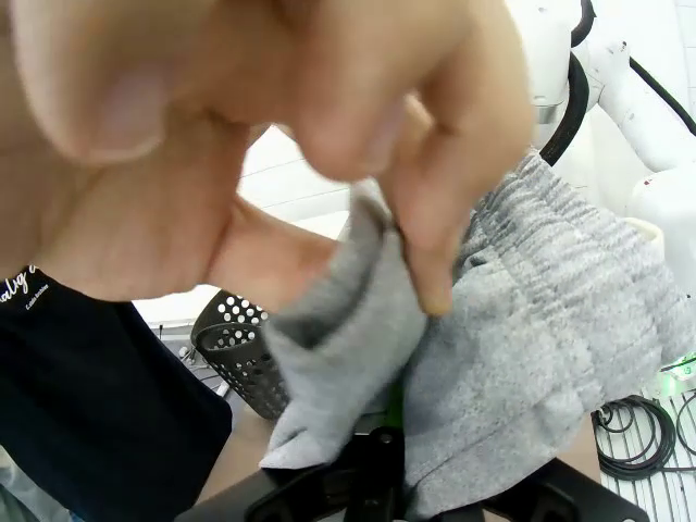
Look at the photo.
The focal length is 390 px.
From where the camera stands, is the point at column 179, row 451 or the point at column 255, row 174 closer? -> The point at column 179, row 451.
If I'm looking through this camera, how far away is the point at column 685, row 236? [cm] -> 42.4 centimeters.
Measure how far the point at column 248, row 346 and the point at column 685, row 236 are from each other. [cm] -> 65.3 centimeters.
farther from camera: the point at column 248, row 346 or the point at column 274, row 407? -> The point at column 274, row 407.
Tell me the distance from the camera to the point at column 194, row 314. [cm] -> 110.5 centimeters.
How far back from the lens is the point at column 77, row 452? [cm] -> 39.8 centimeters.
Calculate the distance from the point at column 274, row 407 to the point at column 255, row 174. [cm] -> 160.9 centimeters.
